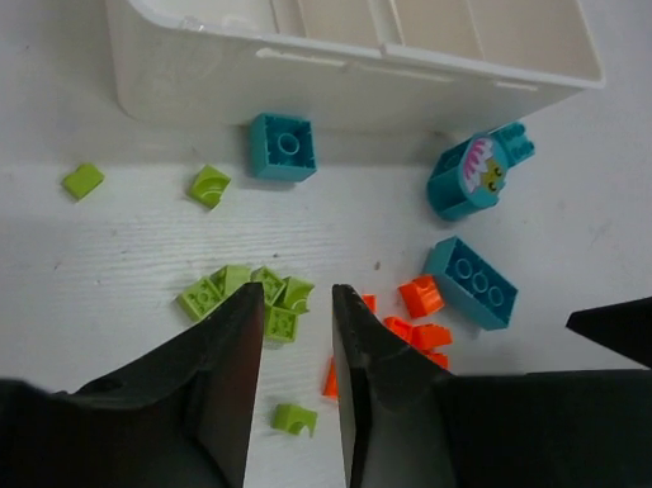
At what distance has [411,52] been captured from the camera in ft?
0.779

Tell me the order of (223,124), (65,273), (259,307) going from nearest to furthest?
(259,307)
(65,273)
(223,124)

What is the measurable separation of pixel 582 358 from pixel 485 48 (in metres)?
0.264

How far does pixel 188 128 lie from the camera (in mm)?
271

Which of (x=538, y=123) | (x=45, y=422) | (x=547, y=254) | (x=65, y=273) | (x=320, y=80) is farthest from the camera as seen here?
(x=538, y=123)

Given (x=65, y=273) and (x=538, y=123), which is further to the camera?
(x=538, y=123)

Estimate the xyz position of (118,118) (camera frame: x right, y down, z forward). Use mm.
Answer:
(-107, -65, 253)

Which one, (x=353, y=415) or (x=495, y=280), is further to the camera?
(x=495, y=280)

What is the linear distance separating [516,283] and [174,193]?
26.1 centimetres

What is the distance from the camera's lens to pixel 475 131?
38.9 cm

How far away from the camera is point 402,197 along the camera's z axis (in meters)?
0.341

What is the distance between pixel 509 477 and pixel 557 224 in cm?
43.7

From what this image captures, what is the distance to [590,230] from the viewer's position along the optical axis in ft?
1.473

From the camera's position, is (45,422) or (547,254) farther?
(547,254)

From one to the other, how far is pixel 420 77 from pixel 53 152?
188 millimetres

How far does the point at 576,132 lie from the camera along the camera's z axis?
1.578 feet

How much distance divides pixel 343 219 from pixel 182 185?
100 mm

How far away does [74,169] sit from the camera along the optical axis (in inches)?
9.29

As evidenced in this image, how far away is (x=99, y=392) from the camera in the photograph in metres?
0.070

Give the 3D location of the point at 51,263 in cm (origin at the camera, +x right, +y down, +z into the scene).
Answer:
(-12.4, 0.9, 22.1)

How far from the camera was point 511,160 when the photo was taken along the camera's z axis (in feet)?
1.266

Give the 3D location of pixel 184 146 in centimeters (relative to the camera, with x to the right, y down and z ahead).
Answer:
(-7.7, -5.3, 26.8)

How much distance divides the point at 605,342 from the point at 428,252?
12.6 cm
